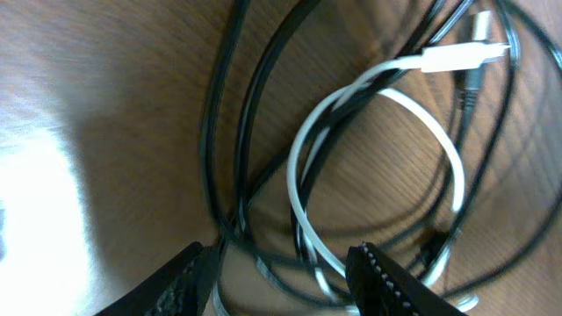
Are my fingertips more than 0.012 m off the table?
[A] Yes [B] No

[A]

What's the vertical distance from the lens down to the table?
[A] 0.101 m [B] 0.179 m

[A]

